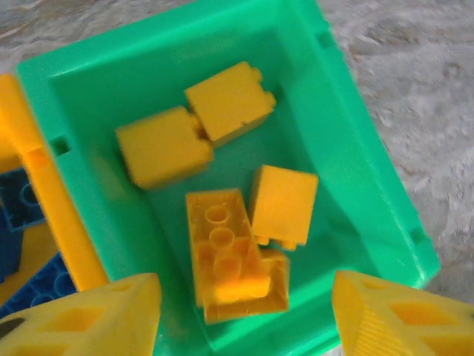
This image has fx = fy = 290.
Prompt: The gripper must shift which way to line up with the blue lego at [22, 209], left or right?
Response: left

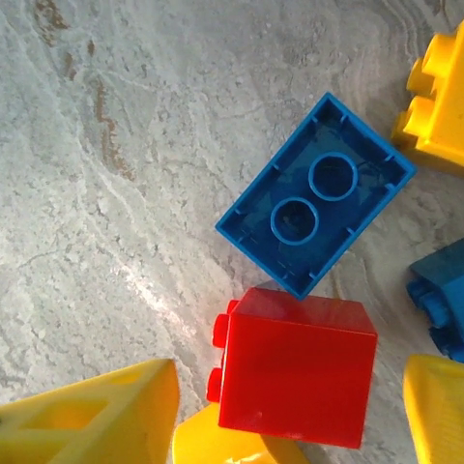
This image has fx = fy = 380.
Prompt: The gripper must shift which way to line up with the studded blue lego at [334, 174], left or right?
Response: right

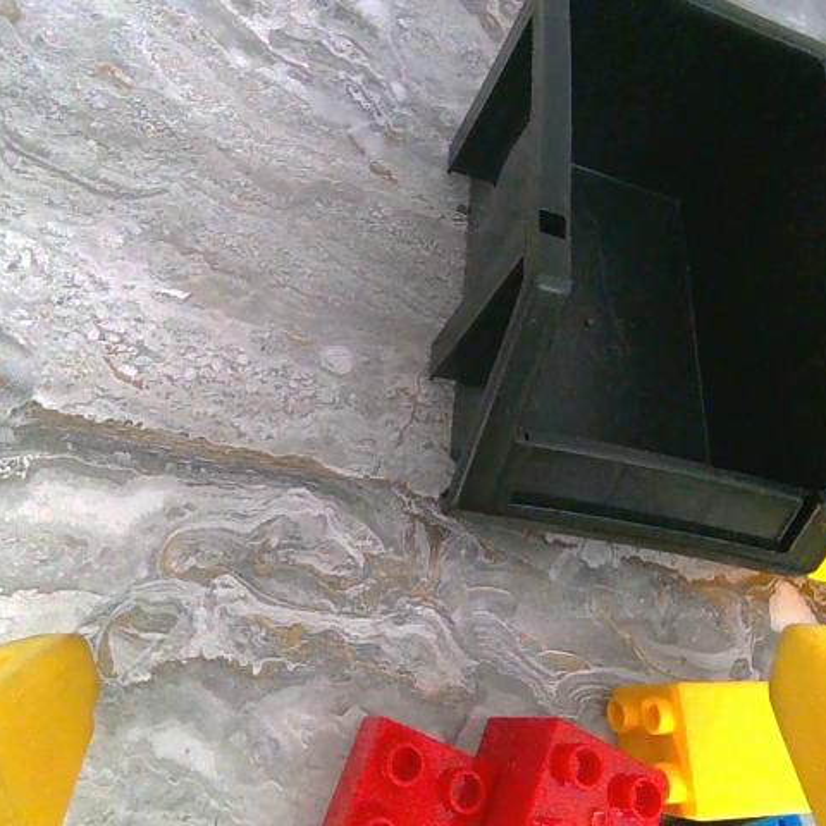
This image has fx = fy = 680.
Prompt: The gripper must shift which way to line up with the black container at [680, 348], left or right?
Response: right

